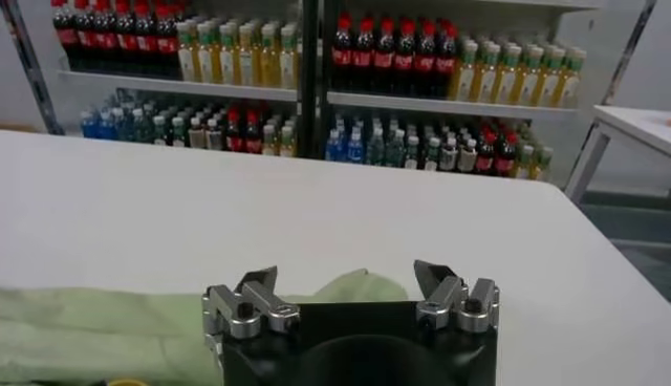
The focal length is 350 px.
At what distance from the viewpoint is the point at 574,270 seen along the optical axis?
0.381 metres

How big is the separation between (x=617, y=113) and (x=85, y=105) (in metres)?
1.921

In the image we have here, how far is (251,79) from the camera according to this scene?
1.240 m

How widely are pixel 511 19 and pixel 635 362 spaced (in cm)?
146.0

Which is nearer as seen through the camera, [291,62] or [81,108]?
[291,62]

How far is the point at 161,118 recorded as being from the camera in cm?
133.8

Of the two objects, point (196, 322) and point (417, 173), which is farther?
point (417, 173)

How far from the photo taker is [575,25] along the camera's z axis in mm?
1283

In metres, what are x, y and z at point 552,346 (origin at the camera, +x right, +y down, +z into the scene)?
(0.183, 0.128, 0.296)

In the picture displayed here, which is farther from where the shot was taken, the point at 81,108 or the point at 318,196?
the point at 81,108

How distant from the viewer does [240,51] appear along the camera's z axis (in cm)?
120.6

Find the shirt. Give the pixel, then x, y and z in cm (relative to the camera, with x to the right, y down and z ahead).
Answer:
(362,288), at (2.1, 8.5, 32.4)

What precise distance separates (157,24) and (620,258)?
1401mm

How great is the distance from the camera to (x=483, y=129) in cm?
134.3

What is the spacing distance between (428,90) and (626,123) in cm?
57.9

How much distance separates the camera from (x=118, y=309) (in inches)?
11.72

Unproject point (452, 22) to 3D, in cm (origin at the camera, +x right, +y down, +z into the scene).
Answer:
(45.2, -69.8, 138.2)

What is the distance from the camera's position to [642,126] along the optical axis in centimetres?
87.9
